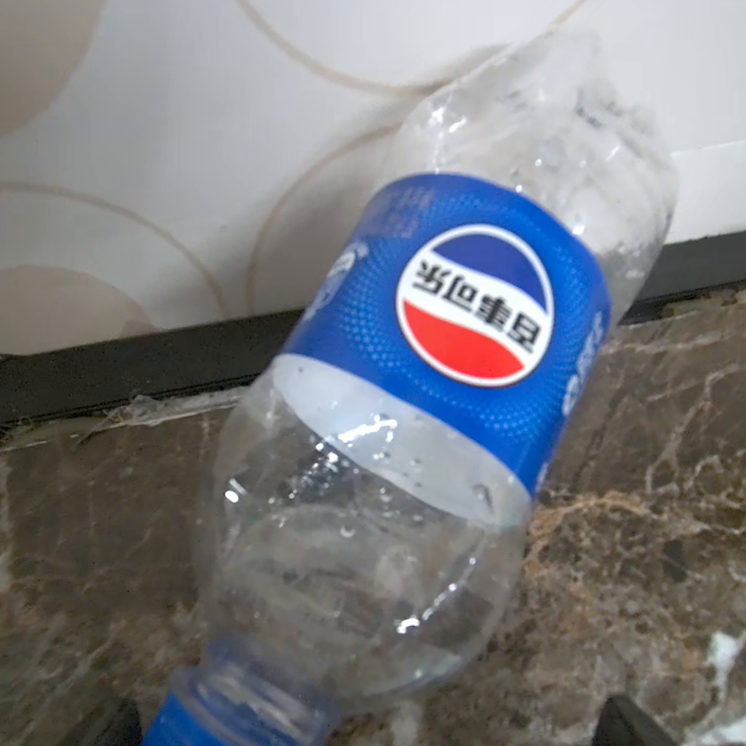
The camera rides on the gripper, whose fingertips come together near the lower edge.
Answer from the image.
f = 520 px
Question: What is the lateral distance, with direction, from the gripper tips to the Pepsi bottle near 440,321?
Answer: 1.3 cm to the right

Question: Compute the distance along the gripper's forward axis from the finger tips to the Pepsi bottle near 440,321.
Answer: 2.2 cm

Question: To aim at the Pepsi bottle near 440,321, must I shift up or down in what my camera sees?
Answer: up

